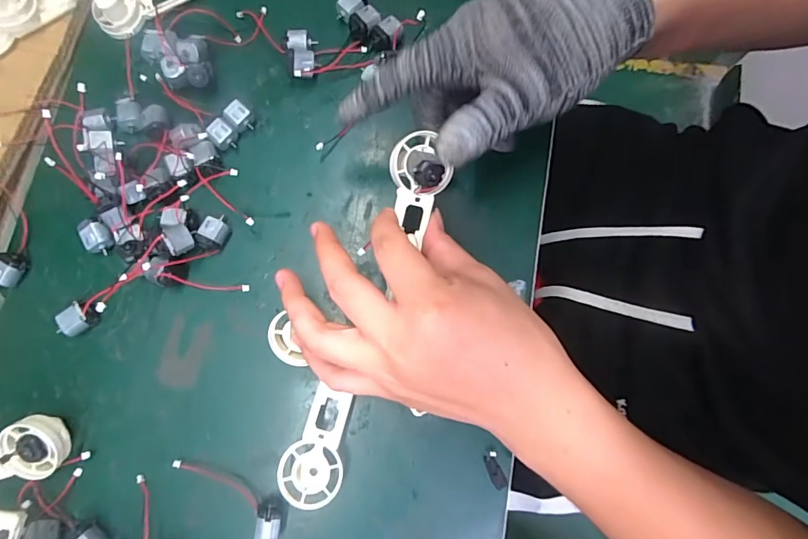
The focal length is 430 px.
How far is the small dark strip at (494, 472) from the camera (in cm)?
29.2
